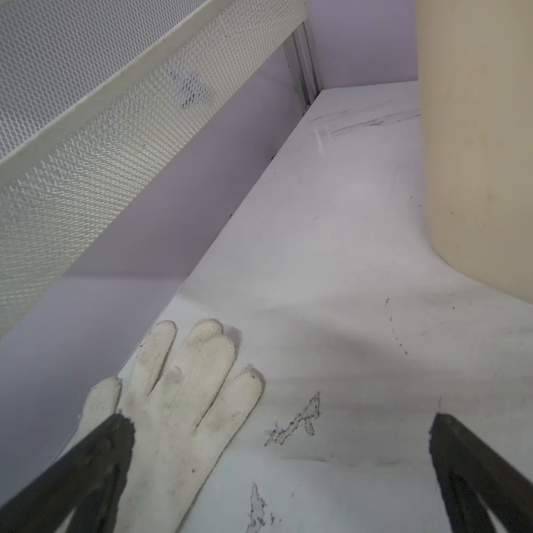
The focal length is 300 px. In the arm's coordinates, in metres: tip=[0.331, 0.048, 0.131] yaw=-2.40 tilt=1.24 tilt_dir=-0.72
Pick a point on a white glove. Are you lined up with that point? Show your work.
White glove: pixel (186, 423)
Spot straight below the gripper: (343, 495)
Gap right in the image ≈ -0.109 m
Gap up in the image ≈ 0.047 m
Image right, in the arm's axes = (cos(yaw), sin(yaw)) = (cos(-2.40), sin(-2.40)) = (-0.737, -0.675)
Image up, in the arm's axes = (-sin(yaw), cos(yaw)) = (0.675, -0.737)
Move = gap right * image right + gap up * image up = -0.109 * (-0.737, -0.675) + 0.047 * (0.675, -0.737) = (0.112, 0.039) m
Target = tip + move = (0.331, 0.048) + (0.112, 0.039) = (0.443, 0.087) m
Length of the move = sqrt(0.112^2 + 0.039^2) = 0.119 m
Lined up (within 0.02 m)? 0.119 >= 0.02, so no
